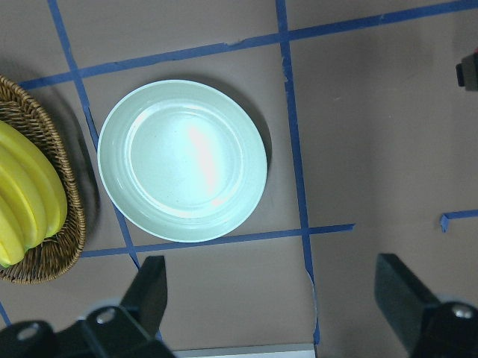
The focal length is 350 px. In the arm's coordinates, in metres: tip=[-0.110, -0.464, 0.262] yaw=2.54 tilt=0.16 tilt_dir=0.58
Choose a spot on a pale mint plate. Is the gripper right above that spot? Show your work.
Pale mint plate: at (183, 162)
Where the gripper would land: (272, 133)
Error right in the image: about -0.107 m
Error up in the image: about -0.033 m
Image right, in the arm's axes = (cos(yaw), sin(yaw)) = (cos(2.54), sin(2.54)) = (-0.824, 0.566)
Image up, in the arm's axes = (-sin(yaw), cos(yaw)) = (-0.566, -0.824)
Move = error right * image right + error up * image up = -0.107 * (-0.824, 0.566) + (-0.033) * (-0.566, -0.824) = (0.107, -0.033) m
New position = tip + move = (-0.110, -0.464) + (0.107, -0.033) = (-0.003, -0.497) m
Distance to move = sqrt(0.107^2 + (-0.033)^2) = 0.112 m
Lined up (within 0.02 m)? 0.112 >= 0.02, so no
